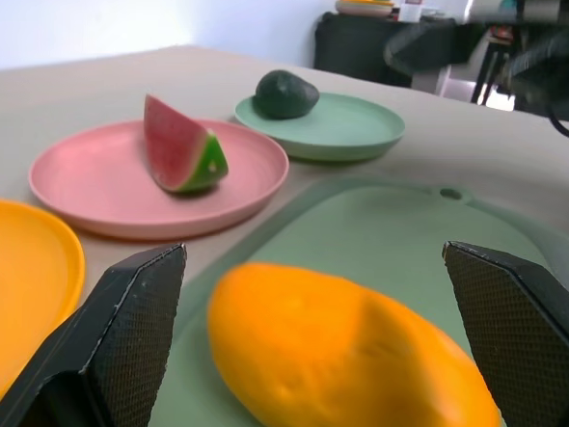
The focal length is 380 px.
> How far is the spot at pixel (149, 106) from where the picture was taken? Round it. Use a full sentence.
The spot at pixel (149, 106) is at a depth of 13 inches.
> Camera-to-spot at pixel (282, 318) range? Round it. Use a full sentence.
Along the camera's viewing axis, the spot at pixel (282, 318) is 5 inches out.
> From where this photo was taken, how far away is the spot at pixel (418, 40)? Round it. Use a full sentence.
The z-distance from the camera to the spot at pixel (418, 40) is 9 inches.
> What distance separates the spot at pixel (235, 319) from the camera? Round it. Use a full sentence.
Looking through the camera, the spot at pixel (235, 319) is about 5 inches away.
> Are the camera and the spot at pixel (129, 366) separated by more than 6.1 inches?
no
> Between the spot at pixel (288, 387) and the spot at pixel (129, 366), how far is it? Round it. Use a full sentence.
The spot at pixel (129, 366) and the spot at pixel (288, 387) sit about 2 inches from each other.
